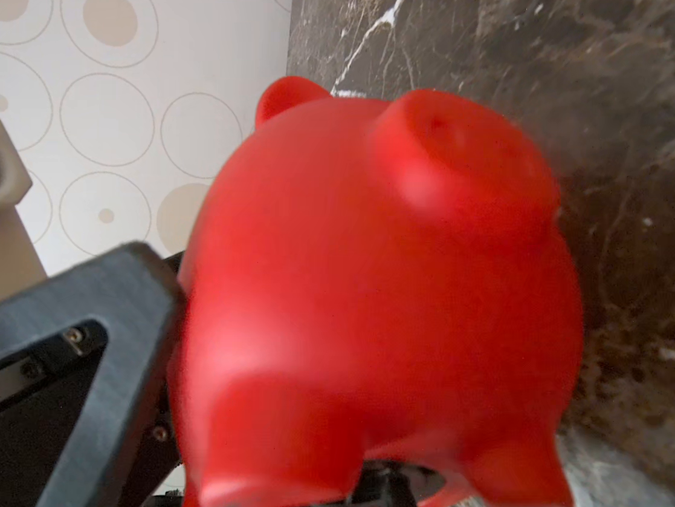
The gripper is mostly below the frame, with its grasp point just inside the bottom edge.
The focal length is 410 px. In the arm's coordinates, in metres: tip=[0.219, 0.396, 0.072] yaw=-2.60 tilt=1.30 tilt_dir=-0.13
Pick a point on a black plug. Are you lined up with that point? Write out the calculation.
Black plug: at (425, 481)
Where the gripper would land if lowered straight down: (348, 499)
Error right in the image ≈ 0.011 m
Error up in the image ≈ 0.005 m
Image right, in the arm's axes = (cos(yaw), sin(yaw)) = (cos(-2.60), sin(-2.60)) = (-0.857, -0.516)
Image up, in the arm's axes = (-sin(yaw), cos(yaw)) = (0.516, -0.857)
Move = error right × image right + error up × image up = 0.011 × (-0.857, -0.516) + 0.005 × (0.516, -0.857) = (-0.007, -0.010) m
Target = tip + move = (0.219, 0.396) + (-0.007, -0.010) = (0.212, 0.386) m
Length of the move = √((-0.007)² + (-0.010)²) = 0.012 m
Lined up (within 0.02 m)? 0.012 < 0.02, so yes
